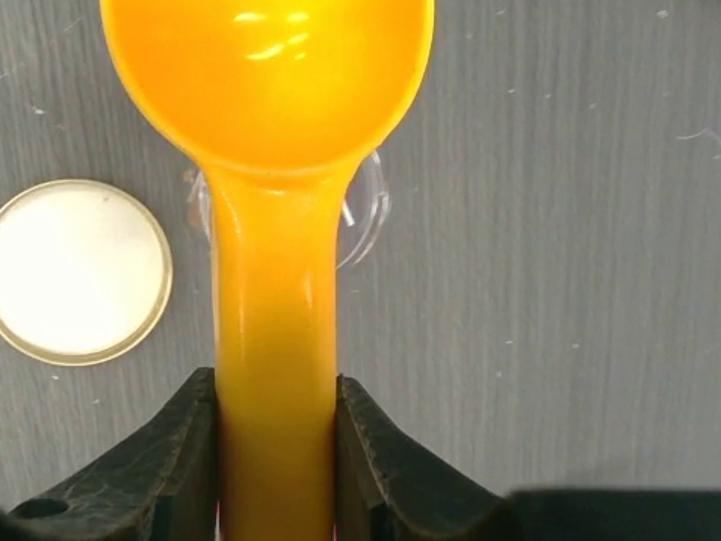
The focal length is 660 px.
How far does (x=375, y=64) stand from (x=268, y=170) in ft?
0.095

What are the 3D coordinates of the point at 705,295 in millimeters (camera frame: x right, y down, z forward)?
(252, 20, 510)

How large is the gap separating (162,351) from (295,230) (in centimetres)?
22.9

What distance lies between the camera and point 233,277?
11.2 cm

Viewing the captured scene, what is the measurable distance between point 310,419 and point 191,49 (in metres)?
0.067

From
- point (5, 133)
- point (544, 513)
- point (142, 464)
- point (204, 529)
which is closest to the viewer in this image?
point (544, 513)

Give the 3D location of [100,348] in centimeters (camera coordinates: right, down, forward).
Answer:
(-12.5, 3.7, 30.0)

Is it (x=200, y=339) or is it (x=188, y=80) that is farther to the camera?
(x=200, y=339)

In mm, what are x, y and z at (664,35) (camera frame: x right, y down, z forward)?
(189, -147, 442)

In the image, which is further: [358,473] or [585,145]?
[585,145]

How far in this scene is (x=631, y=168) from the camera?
450 millimetres

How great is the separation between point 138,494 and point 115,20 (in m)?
0.077

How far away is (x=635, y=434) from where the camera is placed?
0.503 meters

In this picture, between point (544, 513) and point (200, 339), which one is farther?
point (200, 339)

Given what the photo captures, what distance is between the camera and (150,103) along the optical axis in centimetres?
10.7

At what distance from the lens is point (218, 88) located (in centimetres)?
11.1

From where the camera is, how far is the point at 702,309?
51.1 centimetres

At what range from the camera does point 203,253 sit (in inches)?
12.66

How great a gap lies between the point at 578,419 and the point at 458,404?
0.349 ft

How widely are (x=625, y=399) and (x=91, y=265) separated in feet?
1.261

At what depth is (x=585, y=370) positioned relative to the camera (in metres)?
0.466

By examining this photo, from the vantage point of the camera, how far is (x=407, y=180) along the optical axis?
37.1 centimetres

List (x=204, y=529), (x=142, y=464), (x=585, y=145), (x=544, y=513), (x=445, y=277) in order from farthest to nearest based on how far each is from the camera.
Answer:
(x=585, y=145) → (x=445, y=277) → (x=204, y=529) → (x=142, y=464) → (x=544, y=513)
